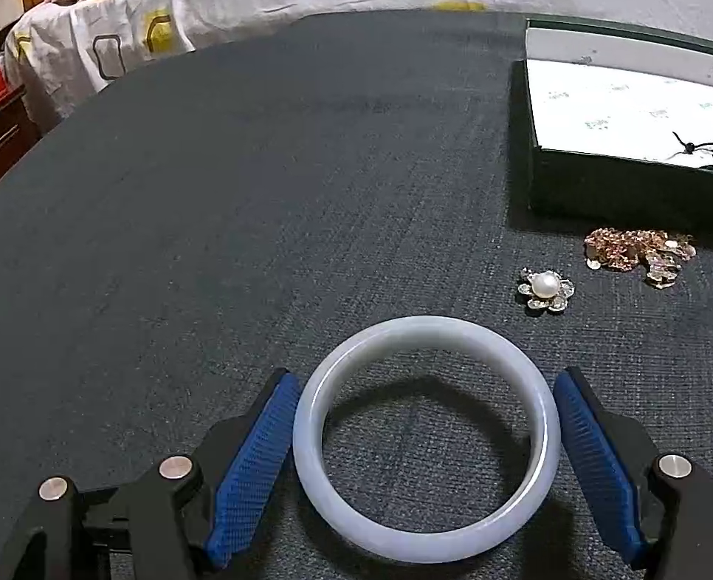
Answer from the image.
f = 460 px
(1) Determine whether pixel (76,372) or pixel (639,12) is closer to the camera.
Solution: Pixel (76,372).
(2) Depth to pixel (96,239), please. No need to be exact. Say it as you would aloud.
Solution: Twenty-four centimetres.
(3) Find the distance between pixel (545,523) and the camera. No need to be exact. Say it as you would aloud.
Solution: Eleven centimetres.
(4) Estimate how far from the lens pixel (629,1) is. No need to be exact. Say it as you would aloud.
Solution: Forty-three centimetres.
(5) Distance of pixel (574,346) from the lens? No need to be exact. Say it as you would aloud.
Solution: Fifteen centimetres.
